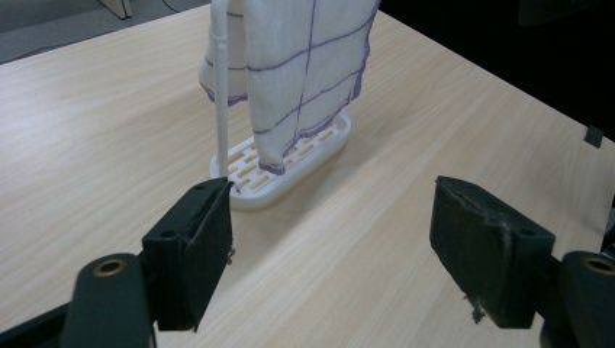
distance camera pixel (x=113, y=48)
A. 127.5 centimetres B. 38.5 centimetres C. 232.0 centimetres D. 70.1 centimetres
B
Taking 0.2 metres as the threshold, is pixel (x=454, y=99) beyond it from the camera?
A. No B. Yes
B
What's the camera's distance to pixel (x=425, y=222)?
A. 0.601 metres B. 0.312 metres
B
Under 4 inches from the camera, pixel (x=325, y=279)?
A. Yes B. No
B
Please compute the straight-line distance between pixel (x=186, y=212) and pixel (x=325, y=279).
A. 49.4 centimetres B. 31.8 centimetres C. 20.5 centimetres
C
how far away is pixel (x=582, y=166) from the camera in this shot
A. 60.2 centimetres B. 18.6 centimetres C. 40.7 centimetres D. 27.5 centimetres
C
